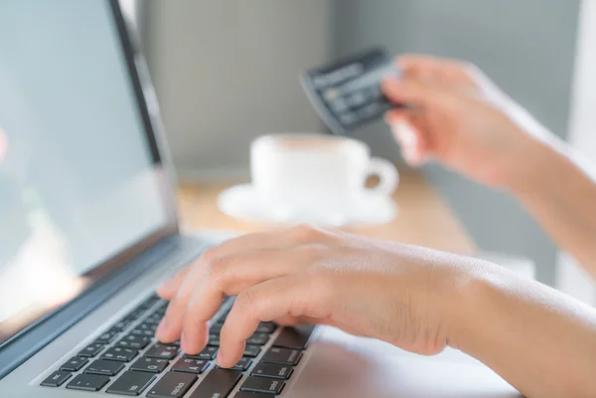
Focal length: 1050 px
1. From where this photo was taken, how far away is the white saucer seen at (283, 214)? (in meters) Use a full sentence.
Looking through the camera, the white saucer seen at (283, 214) is about 0.77 m away.
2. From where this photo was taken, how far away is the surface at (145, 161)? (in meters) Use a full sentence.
Looking through the camera, the surface at (145, 161) is about 0.68 m away.
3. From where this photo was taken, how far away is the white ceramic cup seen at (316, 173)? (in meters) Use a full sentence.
Looking through the camera, the white ceramic cup seen at (316, 173) is about 0.78 m away.
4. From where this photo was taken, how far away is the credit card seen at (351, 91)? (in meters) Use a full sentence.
Looking through the camera, the credit card seen at (351, 91) is about 0.79 m away.
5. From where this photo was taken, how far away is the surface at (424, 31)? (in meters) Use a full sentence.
Looking through the camera, the surface at (424, 31) is about 1.03 m away.
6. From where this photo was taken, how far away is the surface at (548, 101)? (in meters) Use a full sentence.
Looking through the camera, the surface at (548, 101) is about 0.85 m away.
